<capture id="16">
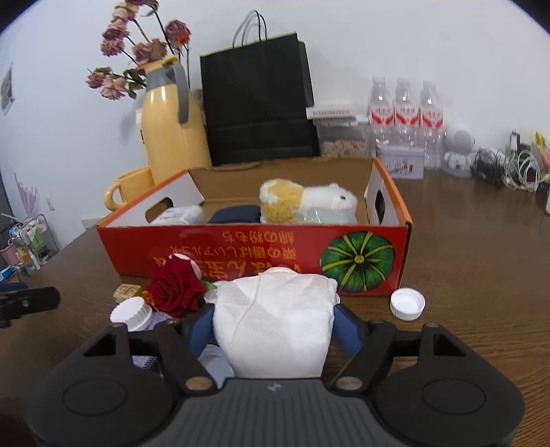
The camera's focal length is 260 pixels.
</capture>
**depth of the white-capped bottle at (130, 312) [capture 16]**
About 19.2 cm.

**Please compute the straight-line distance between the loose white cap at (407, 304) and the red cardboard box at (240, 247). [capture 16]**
It comes to 14.6 cm.

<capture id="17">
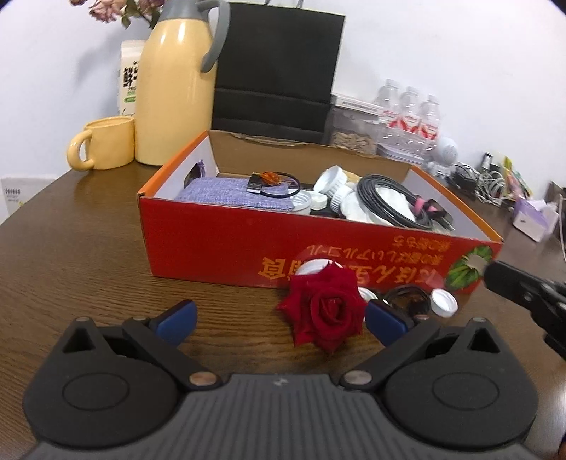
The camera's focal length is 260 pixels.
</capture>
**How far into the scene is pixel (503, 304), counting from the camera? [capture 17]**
23.0 cm.

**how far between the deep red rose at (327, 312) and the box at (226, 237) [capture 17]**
8.1 cm or so.

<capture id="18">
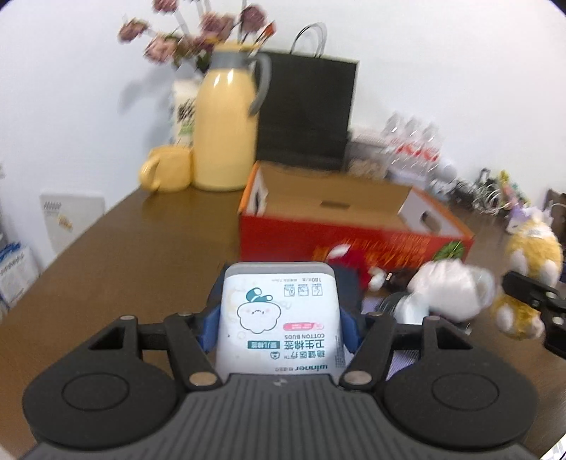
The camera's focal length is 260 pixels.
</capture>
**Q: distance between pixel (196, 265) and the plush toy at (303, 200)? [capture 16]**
Just about 14.2 cm.

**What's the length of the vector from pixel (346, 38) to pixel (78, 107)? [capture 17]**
77.4 cm or so.

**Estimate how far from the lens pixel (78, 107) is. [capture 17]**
About 53.8 cm from the camera.

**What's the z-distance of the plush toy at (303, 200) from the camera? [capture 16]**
29.3 cm or so.

